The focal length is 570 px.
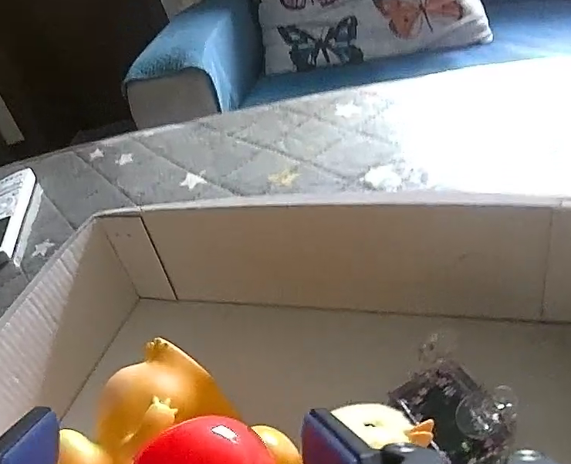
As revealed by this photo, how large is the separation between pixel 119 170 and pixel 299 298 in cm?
29.2

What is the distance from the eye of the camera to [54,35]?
87.13 inches

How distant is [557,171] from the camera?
353mm

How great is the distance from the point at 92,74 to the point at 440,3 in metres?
1.53

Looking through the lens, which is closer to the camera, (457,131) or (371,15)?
(457,131)

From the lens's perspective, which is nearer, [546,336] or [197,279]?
[546,336]

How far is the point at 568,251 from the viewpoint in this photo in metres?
0.23

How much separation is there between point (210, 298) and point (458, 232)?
0.499ft

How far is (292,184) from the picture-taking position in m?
0.42

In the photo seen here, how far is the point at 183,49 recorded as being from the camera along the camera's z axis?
1248mm

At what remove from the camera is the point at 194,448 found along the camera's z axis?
174 mm

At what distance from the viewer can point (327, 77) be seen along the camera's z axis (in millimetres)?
1390

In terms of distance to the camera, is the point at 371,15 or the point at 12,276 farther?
the point at 371,15

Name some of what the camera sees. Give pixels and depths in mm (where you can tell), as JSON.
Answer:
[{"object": "yellow plush chick", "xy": [373, 424]}, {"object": "remote control", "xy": [3, 224], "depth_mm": 482}, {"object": "open cardboard box", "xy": [334, 255], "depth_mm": 284}, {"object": "dark clear packet", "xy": [449, 416]}, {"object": "large yellow rubber duck", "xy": [150, 394], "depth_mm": 225}]

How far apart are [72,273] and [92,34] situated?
216.5cm

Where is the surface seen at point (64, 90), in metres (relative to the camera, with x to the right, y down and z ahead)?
(-0.955, -0.643, 2.360)

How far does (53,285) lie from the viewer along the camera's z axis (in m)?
0.29

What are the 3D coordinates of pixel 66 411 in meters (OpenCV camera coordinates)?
(-0.120, 0.100, 0.291)
